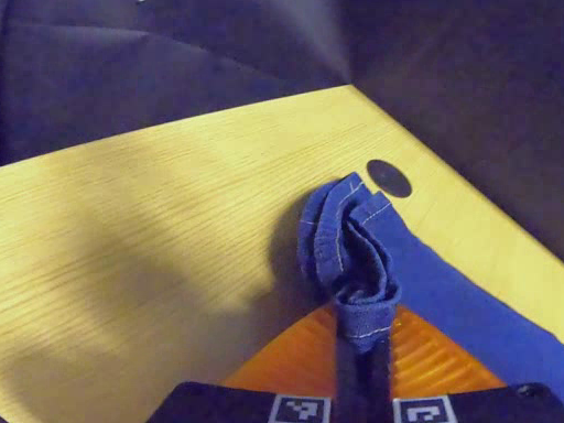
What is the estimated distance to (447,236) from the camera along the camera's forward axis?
0.879ft

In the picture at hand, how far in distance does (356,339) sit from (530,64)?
0.308 meters

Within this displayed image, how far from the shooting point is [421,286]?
206 mm

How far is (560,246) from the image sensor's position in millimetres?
338

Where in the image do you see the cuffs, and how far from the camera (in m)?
(347,262), 0.168 m

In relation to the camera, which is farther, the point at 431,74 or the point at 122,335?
the point at 431,74

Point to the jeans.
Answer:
(511, 340)

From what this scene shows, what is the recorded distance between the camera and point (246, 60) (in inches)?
15.45

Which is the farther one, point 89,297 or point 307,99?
point 307,99

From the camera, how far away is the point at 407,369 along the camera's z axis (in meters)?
0.094

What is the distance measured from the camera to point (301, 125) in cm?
28.3

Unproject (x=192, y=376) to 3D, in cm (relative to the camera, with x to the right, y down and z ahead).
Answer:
(-4.0, 7.7, 12.8)

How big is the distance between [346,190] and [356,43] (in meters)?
0.247

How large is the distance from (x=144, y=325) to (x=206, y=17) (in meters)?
0.374

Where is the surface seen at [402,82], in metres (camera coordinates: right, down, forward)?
(0.130, -0.161, 0.346)

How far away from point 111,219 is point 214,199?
0.196 feet

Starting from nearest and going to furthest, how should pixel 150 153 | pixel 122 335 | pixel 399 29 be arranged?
1. pixel 122 335
2. pixel 150 153
3. pixel 399 29

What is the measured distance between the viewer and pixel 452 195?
12.68 inches

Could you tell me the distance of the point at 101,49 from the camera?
1.132 ft
